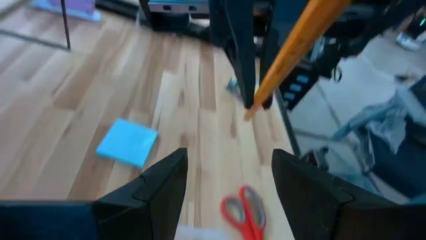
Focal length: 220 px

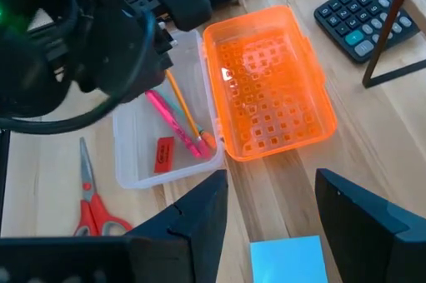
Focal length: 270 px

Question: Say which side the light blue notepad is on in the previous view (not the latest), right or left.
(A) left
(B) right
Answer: A

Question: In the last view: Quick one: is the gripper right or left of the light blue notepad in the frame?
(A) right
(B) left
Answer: B

